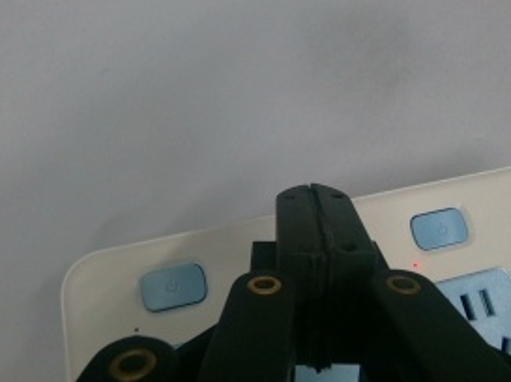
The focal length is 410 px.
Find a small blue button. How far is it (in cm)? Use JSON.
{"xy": [438, 225], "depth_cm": 12.8}
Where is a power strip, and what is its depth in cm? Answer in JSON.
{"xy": [495, 225], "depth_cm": 13.0}
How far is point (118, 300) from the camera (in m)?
0.115
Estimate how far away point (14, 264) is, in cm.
14.3
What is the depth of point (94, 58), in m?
0.170
